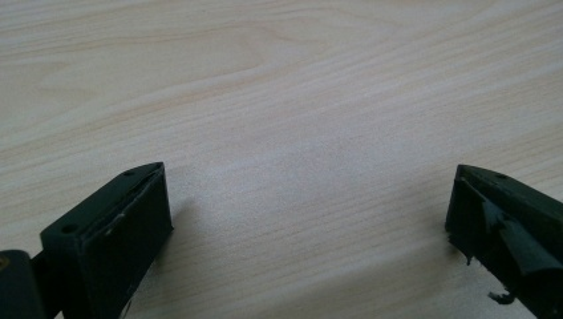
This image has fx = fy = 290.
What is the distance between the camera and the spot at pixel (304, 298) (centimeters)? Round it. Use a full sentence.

From the viewpoint of this photo, the spot at pixel (304, 298) is 9 cm away.

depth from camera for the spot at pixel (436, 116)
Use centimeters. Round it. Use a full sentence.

Seen from the camera, the spot at pixel (436, 116) lies at a depth of 12 cm.

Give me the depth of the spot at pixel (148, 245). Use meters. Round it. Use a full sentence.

From the viewpoint of this photo, the spot at pixel (148, 245) is 0.08 m away.

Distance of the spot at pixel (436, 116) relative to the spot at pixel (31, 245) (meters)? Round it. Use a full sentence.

A straight line from the spot at pixel (31, 245) to the spot at pixel (436, 116) would be 0.15 m long.

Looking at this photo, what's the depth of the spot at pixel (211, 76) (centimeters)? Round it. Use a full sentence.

The distance from the camera to the spot at pixel (211, 76) is 13 cm.

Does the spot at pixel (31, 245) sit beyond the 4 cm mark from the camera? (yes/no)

yes

